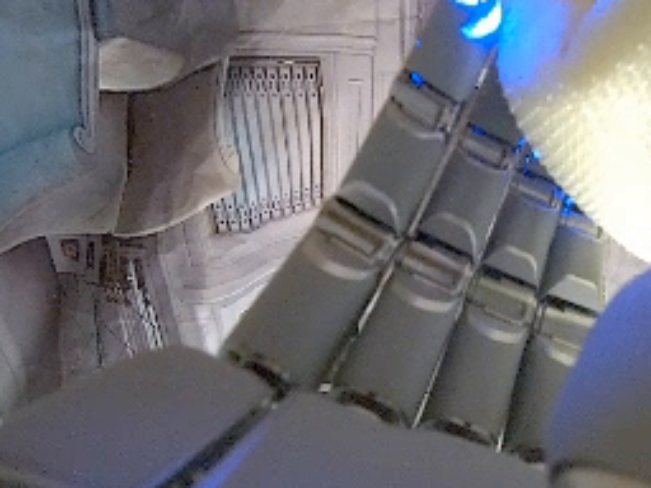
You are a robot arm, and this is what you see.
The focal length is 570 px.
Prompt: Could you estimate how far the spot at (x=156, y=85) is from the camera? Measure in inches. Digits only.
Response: 30.1

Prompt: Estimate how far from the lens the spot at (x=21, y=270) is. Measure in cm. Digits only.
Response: 85.8

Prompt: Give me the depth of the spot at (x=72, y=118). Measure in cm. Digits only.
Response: 78.7

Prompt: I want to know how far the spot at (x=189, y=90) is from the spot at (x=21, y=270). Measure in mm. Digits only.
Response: 320

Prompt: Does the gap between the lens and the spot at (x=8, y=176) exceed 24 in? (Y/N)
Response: Y

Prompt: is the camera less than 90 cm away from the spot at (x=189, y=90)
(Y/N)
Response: Y

